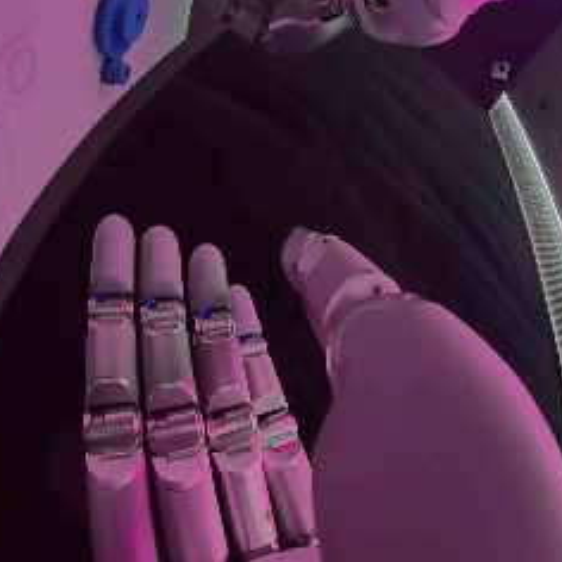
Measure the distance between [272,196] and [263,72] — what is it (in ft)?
1.51

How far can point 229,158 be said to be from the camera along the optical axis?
71.5 cm

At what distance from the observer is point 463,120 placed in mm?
1924

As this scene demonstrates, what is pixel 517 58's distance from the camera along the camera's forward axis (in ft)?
7.33

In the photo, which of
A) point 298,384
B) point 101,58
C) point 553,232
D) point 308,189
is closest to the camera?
point 101,58

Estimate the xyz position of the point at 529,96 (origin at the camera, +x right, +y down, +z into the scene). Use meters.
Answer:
(1.988, -1.366, 2.066)

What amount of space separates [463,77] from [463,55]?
16.8cm

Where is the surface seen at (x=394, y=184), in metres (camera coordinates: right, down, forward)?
(0.365, -0.266, 1.018)

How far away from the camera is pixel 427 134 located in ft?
4.59

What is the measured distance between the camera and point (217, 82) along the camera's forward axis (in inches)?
32.78

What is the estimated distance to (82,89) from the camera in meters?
0.23

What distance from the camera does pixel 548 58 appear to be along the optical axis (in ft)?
6.29

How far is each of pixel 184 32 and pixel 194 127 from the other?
1.146 feet

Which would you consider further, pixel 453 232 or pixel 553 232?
pixel 553 232

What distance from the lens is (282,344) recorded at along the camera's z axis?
0.56m

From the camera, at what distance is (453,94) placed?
7.111 feet

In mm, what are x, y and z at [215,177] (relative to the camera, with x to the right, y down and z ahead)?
(-138, -174, 667)

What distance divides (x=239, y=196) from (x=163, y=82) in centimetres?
29.7

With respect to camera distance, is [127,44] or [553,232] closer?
[127,44]

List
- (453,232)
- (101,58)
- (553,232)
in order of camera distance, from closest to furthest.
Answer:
(101,58)
(453,232)
(553,232)

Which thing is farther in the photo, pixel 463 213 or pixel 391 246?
pixel 463 213

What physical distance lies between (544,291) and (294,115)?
148.6 centimetres

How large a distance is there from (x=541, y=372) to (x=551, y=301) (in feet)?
1.66
